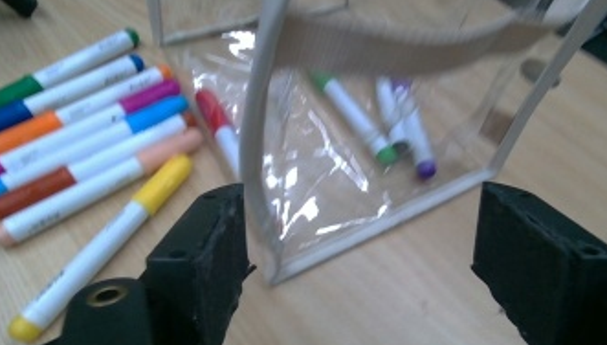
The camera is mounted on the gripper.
[INFO] farther object (the webbing strap at (398, 48) | the yellow marker at (105, 237)): the yellow marker
[INFO] farther object (the surface at (257, 200) | the surface at (118, 107)): the surface at (118, 107)
[INFO] farther object (the surface at (22, 125) | the surface at (48, 33)): the surface at (48, 33)
